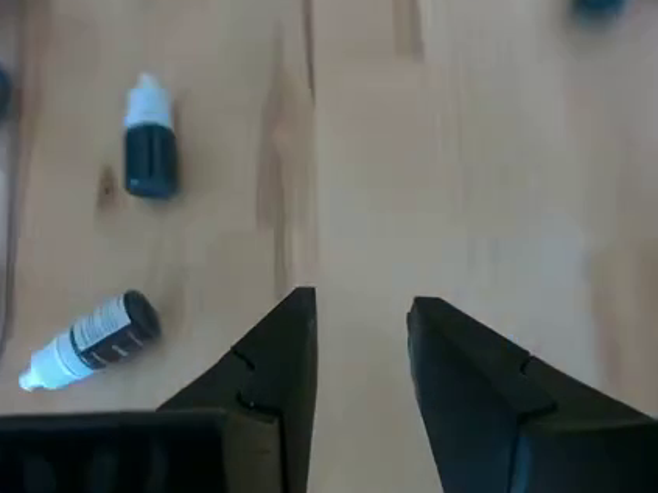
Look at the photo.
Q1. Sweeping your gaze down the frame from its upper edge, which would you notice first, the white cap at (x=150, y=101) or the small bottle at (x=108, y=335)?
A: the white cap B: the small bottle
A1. A

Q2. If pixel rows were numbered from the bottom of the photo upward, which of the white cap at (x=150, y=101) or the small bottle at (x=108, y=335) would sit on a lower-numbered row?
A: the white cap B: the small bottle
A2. B

